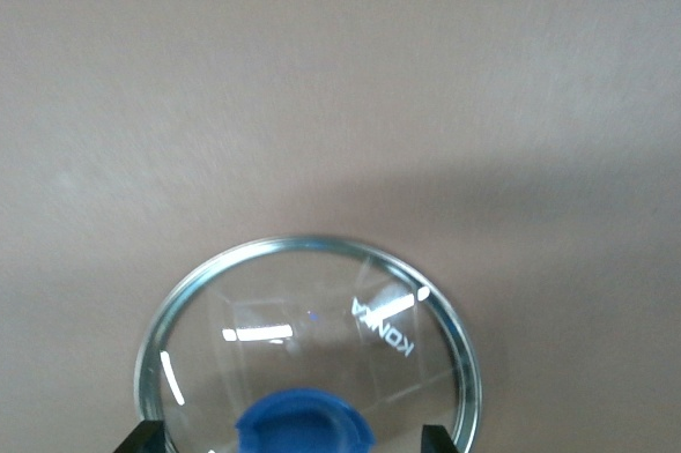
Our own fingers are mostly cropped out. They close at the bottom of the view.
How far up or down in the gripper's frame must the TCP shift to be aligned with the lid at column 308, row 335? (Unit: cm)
It's 3.0 centimeters up.
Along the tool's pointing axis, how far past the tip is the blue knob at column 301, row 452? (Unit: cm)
1.3 centimeters or so.
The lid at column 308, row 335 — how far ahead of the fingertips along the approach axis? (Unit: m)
About 0.062 meters.
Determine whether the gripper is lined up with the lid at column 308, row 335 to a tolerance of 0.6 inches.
no
